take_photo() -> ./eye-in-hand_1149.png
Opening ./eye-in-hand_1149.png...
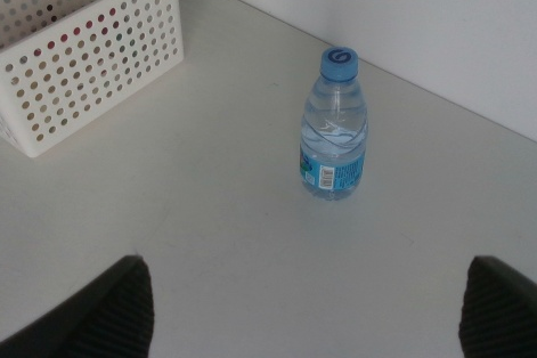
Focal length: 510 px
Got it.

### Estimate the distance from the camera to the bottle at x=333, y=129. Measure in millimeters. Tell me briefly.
Looks like 456mm.

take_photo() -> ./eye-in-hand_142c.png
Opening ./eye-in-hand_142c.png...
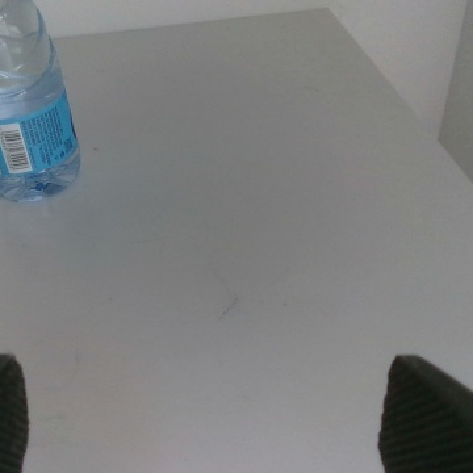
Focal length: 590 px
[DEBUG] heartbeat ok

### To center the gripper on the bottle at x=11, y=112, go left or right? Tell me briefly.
Confirmed: left.

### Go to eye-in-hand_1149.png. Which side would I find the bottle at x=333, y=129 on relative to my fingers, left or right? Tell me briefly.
Right, as far as I can tell.

